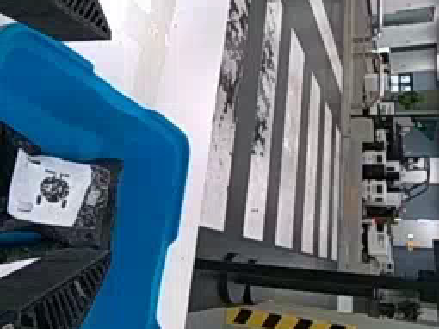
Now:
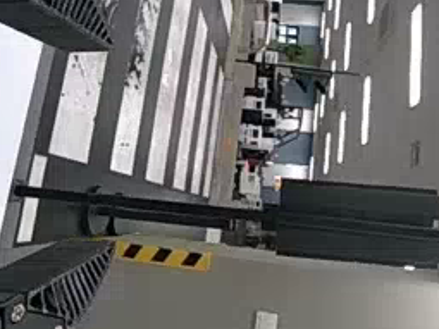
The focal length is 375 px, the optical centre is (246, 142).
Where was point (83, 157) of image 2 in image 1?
[220, 225]
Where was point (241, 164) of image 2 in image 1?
[368, 223]
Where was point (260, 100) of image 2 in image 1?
[381, 154]
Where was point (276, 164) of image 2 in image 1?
[406, 221]
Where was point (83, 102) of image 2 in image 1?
[217, 173]
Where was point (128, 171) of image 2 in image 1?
[259, 237]
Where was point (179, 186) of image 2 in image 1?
[308, 250]
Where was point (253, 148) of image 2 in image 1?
[379, 205]
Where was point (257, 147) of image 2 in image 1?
[383, 203]
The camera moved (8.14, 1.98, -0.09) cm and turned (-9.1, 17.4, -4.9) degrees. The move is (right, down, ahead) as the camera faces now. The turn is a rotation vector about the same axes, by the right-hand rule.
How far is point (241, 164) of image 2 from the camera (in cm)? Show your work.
Match in image 1: (368, 223)
Lens distortion: small
With the camera's turn undone = (368, 223) rotated by (9.1, -17.4, 4.9) degrees = (244, 164)
Parallax in x = 244 - 241 = 3 px, too small to triangulate
Estimated depth ≈ 959.6 cm
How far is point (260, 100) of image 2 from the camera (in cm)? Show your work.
Match in image 1: (381, 154)
Lens distortion: small
With the camera's turn undone = (381, 154) rotated by (9.1, -17.4, 4.9) degrees = (263, 101)
Parallax in x = 263 - 260 = 3 px, too small to triangulate
Estimated depth ≈ 965.7 cm
